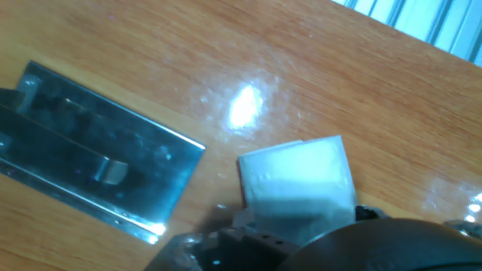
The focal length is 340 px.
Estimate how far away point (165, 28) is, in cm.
31.4
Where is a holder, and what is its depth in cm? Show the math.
Pixel: (89, 162)
Endpoints: (62, 201), (111, 100)
Size in pixels = sqrt((111 - 62)^2 + (201 - 100)^2) = 112 px
Real size: about 9.7 cm
Distance from the camera = focal length * real size / size in pixels = 340 * 9.7 / 112 = 29.4 cm
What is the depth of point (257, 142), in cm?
31.0
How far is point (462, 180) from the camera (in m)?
0.318
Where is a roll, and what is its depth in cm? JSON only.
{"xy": [297, 181], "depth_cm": 22.7}
